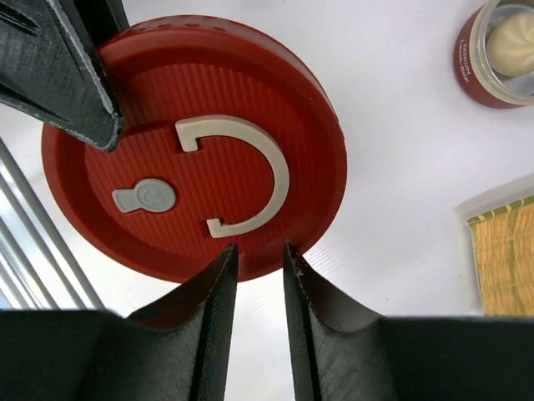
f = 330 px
What's the z-distance of the open red tin seen at (471, 63) from the camera? In centimeters, please.
About 31.8 cm.
Relative to the gripper, is the open red tin seen at (471, 63) on the left?
No.
how far is the whitish bun seen at (509, 46) away from the gripper tips
In centimeters, please.
About 34.0 cm.
